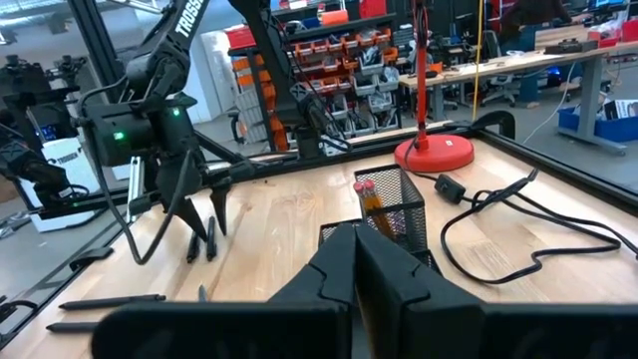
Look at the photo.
**Question:** distance camera the surface at (380, 34)
A) 109 cm
B) 198 cm
**Answer:** B

**Question:** How far does the organizer near (394, 213) lie from the point of view of this shot?
A) 15 cm
B) 29 cm
**Answer:** B

**Question:** The surface at (487, 329) or the surface at (205, 76), which one's closer?
A) the surface at (487, 329)
B) the surface at (205, 76)
**Answer:** A

**Question:** Depth check: which is nearer the camera, the surface at (598, 205) or the surface at (353, 57)?
A) the surface at (353, 57)
B) the surface at (598, 205)
**Answer:** B

